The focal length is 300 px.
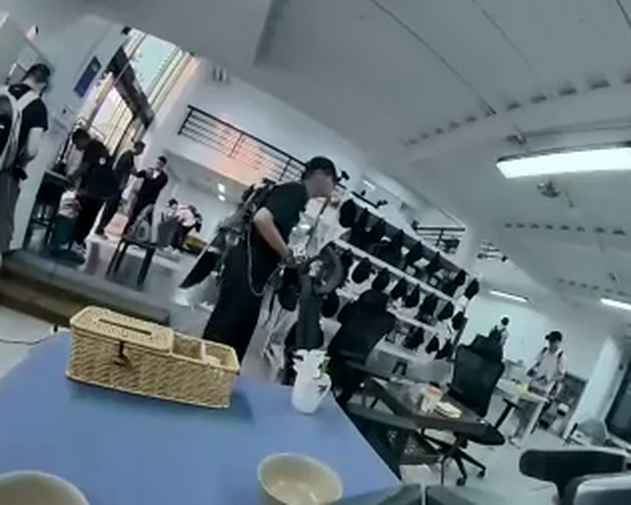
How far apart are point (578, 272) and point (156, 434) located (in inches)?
205.10

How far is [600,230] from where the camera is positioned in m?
2.564

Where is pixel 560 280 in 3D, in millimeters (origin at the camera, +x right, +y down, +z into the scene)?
(3850, 249, 3781)

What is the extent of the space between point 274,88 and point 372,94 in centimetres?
108.1

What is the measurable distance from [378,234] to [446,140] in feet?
3.931

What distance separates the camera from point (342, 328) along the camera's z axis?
2552 mm

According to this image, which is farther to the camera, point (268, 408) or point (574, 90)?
point (574, 90)

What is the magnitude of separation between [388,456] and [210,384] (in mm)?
1163

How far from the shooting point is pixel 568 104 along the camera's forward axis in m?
1.646

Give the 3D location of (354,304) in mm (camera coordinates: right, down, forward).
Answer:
(325, 443, 2595)

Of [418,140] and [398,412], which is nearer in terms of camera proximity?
[398,412]

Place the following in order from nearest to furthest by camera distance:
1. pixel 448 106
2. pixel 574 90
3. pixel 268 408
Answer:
1. pixel 268 408
2. pixel 574 90
3. pixel 448 106

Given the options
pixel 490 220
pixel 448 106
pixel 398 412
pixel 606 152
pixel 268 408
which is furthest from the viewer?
pixel 490 220

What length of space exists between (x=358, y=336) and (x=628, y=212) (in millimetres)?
3017

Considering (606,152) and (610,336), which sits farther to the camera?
(610,336)

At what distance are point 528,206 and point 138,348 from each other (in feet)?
12.899

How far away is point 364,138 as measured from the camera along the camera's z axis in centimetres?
364.5

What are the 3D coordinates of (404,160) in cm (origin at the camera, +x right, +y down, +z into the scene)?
(100.4, -113.8, 357.8)

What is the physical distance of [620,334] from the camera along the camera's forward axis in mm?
3072

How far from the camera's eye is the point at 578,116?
5.142ft

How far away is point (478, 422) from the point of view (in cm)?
131.1

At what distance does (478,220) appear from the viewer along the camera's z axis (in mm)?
3930

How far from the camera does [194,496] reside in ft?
1.036
